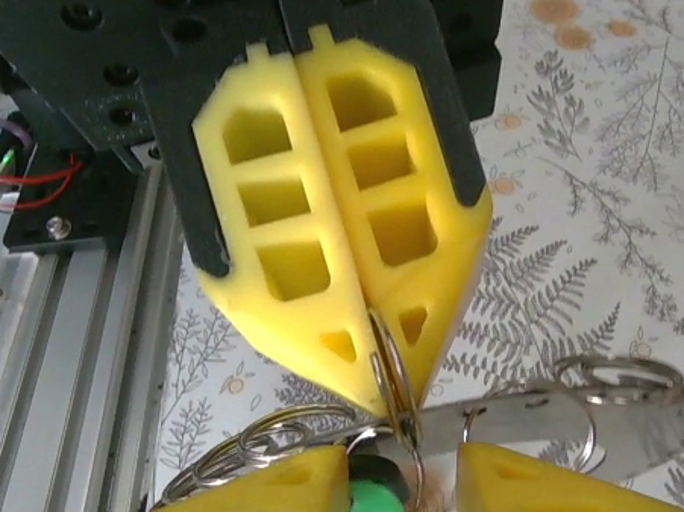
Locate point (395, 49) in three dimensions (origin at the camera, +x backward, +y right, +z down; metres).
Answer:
(-0.100, 0.009, -0.035)

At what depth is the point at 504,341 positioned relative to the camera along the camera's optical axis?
0.969 feet

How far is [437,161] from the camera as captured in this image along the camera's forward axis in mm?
98

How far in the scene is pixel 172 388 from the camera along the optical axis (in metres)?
0.307

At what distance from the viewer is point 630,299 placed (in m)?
0.298

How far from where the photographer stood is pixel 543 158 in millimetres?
362

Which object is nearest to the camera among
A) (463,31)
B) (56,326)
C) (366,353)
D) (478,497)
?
(478,497)

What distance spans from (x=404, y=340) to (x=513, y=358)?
21.0 centimetres

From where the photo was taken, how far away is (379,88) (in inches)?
3.98

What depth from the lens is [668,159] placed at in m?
0.349

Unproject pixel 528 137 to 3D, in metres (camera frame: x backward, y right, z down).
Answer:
(-0.375, 0.121, -0.077)

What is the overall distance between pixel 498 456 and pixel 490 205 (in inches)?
1.62

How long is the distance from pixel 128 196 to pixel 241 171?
0.306 metres

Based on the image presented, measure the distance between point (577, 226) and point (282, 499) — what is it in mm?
296

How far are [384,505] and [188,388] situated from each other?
0.219 metres

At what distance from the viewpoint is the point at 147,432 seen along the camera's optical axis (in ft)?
0.981

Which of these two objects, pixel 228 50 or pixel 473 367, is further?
pixel 473 367

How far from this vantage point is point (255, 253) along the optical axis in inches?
3.83

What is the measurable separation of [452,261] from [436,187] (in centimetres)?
1.3

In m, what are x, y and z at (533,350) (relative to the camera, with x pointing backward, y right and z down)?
(-0.290, 0.096, 0.047)

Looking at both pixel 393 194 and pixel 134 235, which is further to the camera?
pixel 134 235

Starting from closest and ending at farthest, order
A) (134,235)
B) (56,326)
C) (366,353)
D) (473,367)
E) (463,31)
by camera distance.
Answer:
(366,353), (463,31), (473,367), (56,326), (134,235)

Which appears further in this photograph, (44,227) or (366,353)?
(44,227)
